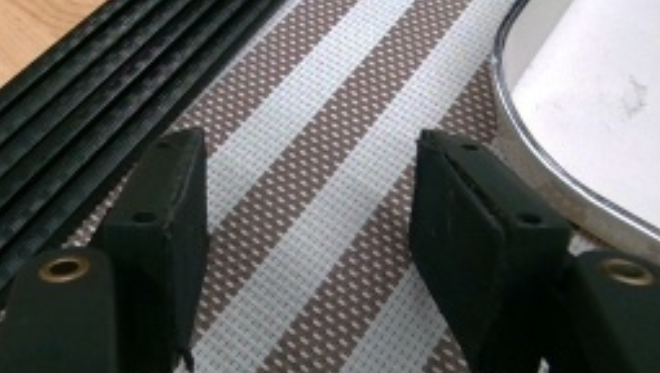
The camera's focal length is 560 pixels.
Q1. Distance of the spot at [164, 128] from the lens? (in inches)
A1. Approx. 4.7 in.

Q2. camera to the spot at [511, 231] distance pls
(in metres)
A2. Approx. 0.069 m.

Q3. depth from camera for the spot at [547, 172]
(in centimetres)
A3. Approx. 10.9 cm.

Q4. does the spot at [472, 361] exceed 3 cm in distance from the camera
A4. Yes.

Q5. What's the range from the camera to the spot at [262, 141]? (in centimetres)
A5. Approx. 12.1 cm.

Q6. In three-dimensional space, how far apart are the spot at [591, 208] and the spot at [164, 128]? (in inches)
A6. Approx. 3.3 in.

